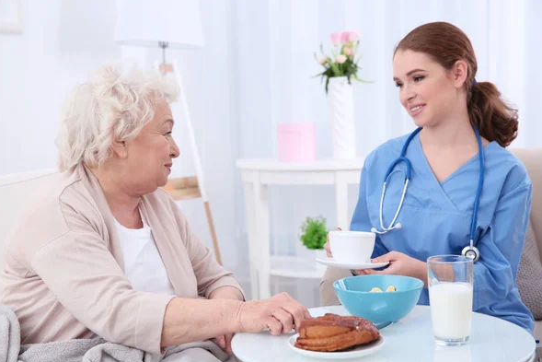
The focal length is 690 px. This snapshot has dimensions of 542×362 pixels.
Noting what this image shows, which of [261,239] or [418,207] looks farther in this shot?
[261,239]

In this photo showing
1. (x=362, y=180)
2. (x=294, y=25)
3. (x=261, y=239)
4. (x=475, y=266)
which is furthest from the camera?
(x=294, y=25)

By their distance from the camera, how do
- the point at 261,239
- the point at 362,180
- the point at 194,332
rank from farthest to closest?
1. the point at 261,239
2. the point at 362,180
3. the point at 194,332

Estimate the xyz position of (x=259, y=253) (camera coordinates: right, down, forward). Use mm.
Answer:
(-45, 299, 2850)

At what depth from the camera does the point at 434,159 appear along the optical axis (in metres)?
1.75

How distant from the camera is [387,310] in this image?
4.05 feet

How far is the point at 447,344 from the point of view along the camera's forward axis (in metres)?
1.17

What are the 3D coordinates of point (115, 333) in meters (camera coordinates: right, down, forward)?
(-0.29, 0.29, 1.30)

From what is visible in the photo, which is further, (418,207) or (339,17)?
(339,17)

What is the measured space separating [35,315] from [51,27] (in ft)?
5.64

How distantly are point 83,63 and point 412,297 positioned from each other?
2.15 metres

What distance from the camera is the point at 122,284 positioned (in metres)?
1.33

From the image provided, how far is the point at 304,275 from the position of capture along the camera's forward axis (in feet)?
9.24

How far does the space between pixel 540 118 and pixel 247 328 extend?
2106 mm

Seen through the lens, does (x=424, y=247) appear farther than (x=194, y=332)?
Yes

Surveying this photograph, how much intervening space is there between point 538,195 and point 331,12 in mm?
1565

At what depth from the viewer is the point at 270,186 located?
3473 millimetres

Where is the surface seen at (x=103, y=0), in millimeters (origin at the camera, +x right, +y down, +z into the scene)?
(-745, -803, 3080)

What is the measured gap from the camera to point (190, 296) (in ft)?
5.19

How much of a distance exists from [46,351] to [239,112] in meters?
2.36

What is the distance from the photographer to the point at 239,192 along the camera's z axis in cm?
360

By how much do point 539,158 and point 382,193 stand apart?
2.08ft

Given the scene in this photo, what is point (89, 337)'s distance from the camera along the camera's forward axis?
4.56ft
